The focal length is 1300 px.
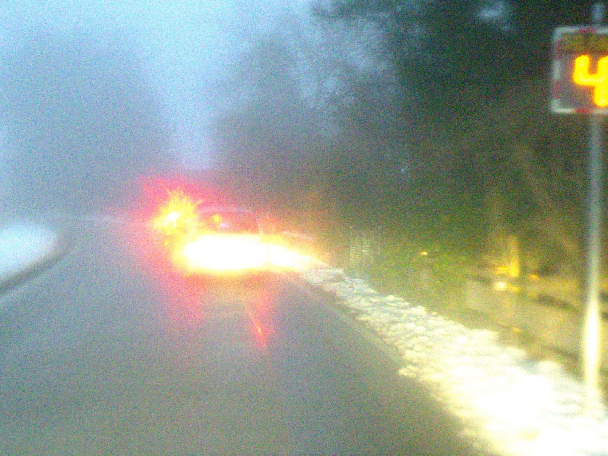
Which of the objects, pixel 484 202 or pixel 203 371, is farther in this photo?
pixel 484 202

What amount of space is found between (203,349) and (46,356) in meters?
1.73

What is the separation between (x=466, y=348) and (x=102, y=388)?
4.24 meters

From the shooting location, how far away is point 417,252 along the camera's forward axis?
20138mm

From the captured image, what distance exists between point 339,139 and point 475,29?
16396 millimetres

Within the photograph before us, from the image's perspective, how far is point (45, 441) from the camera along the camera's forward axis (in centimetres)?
848

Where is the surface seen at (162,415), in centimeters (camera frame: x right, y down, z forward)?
(-104, 137, 961)

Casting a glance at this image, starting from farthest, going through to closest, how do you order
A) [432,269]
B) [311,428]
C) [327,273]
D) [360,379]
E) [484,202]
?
1. [327,273]
2. [432,269]
3. [484,202]
4. [360,379]
5. [311,428]

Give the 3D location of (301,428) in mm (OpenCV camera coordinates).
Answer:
(-14, 1360, 8922)

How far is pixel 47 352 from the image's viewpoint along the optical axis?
13.1m

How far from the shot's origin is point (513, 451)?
8090 millimetres

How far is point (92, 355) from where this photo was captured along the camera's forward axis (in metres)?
13.2

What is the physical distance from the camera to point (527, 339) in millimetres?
13108

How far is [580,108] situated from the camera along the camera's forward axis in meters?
8.33

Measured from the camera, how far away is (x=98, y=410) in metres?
9.57

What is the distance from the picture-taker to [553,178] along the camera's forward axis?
36.4 ft

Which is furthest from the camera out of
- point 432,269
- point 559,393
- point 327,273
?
point 327,273

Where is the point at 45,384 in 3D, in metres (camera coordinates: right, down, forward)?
(-2.14, 1.29, 10.79)

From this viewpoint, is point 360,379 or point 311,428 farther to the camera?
point 360,379

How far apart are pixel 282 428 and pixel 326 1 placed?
955 centimetres

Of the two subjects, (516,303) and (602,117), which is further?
(516,303)

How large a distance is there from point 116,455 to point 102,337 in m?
6.89

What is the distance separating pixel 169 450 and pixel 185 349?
18.2 feet
